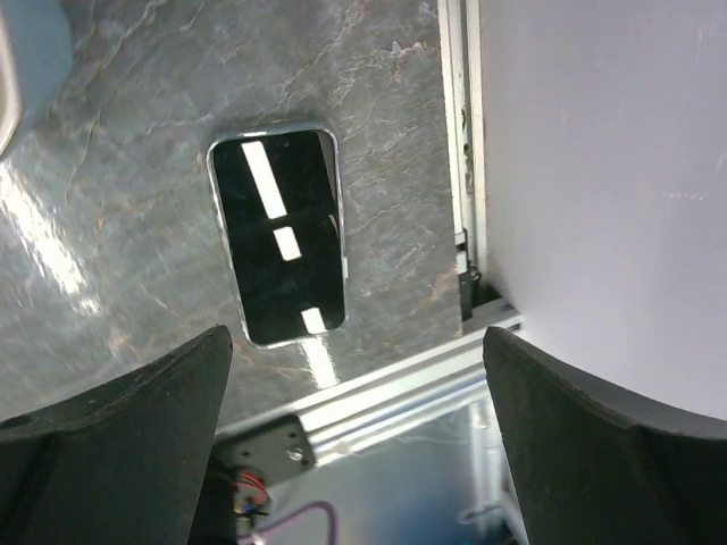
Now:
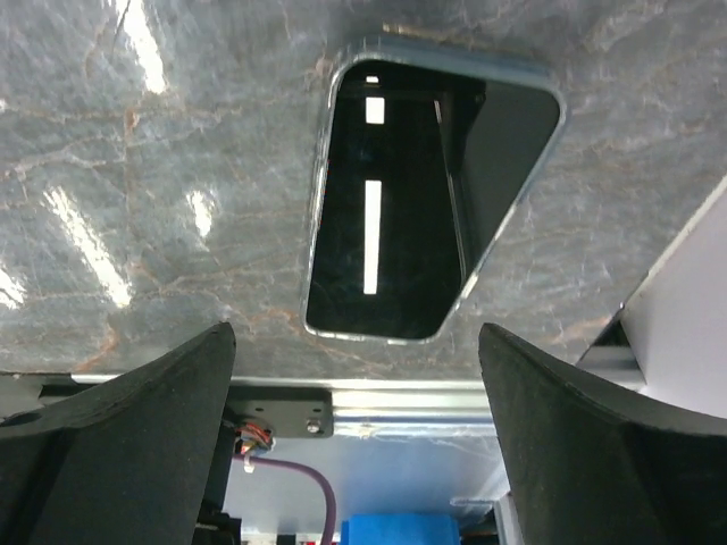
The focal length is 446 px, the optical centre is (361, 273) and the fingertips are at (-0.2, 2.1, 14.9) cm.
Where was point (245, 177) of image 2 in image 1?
[177, 240]
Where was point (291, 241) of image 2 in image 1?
[220, 278]
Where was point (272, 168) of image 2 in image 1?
[191, 228]
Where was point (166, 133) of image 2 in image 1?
[121, 226]
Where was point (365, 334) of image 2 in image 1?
[297, 337]
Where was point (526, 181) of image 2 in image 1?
[338, 187]
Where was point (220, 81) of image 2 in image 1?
[146, 183]
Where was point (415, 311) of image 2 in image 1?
[322, 304]
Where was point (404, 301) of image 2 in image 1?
[310, 297]
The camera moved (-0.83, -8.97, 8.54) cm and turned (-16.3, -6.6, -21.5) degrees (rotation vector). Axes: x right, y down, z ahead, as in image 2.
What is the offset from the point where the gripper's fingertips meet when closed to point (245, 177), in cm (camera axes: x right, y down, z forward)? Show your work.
Match in image 1: (177, 240)
Lens distortion: small
Corrected for the turn = (177, 240) rotated by (16.3, 6.6, 21.5) degrees = (271, 52)
Shift in y = 52 - 177 = -125 px
Pixels from centre = 52 - 273 = -221 px
Depth = (focal length × move down - pixels from centre × move ahead) / shift = (446 × (-8.97) - (-221) × 8.54) / (-125) = (-4000.62 - (-1887.34)) / (-125) = -2113.28 / (-125) = 16.9 cm
Right of the camera = (x - centre x) × depth / focal length = (245 - 361) × 16.9 / 446 = -4.4 cm
Down from the camera = (y - centre y) × depth / focal length = (177 - 273) × 16.9 / 446 = -3.6 cm
From the fingertips = (right, down, depth) - fingertips = (-4.4, -3.6, 16.9) - (-0.2, 2.1, 14.9) = (-4.2, -5.7, 2.0) cm
Would the fingertips close on that exact spot? no
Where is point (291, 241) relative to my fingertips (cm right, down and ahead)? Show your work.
Match in image 1: (220, 278)
Lens distortion: small
Corrected for the turn = (220, 278) rotated by (16.3, 6.6, 21.5) degrees = (300, 108)
Shift in y = 108 - 241 = -133 px
Pixels from centre = 108 - 273 = -165 px
Depth = (focal length × move down - pixels from centre × move ahead) / shift = (446 × (-8.97) - (-165) × 8.54) / (-133) = (-4000.62 - (-1409.1)) / (-133) = -2591.52 / (-133) = 19.5 cm
Right of the camera = (x - centre x) × depth / focal length = (291 - 361) × 19.5 / 446 = -3.1 cm
Down from the camera = (y - centre y) × depth / focal length = (241 - 273) × 19.5 / 446 = -1.4 cm
From the fingertips = (right, down, depth) - fingertips = (-3.1, -1.4, 19.5) - (-0.2, 2.1, 14.9) = (-2.9, -3.5, 4.6) cm
Would the fingertips close on that exact spot? no
